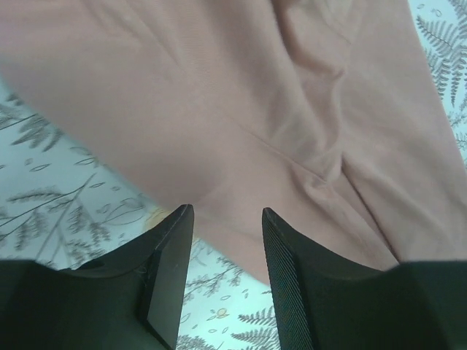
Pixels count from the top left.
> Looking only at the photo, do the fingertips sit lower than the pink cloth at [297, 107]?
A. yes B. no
A
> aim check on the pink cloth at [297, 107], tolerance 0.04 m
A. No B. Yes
A
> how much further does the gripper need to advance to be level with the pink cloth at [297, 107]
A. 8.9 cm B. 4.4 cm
A
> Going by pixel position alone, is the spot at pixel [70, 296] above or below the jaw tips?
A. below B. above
A
